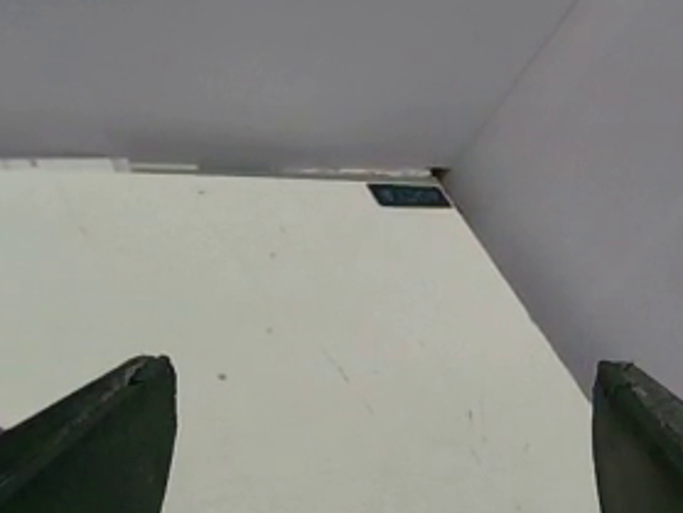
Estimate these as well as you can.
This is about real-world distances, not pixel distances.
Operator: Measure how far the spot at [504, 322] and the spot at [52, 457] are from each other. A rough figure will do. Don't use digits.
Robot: Eighty-eight centimetres.
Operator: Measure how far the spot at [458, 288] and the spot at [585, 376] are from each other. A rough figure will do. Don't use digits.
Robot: Seventeen centimetres.
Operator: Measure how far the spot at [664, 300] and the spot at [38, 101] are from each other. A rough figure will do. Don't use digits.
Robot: Sixty centimetres.
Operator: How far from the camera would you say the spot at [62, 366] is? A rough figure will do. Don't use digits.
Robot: Sixty-seven centimetres.
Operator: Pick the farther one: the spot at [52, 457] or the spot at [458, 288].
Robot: The spot at [458, 288].
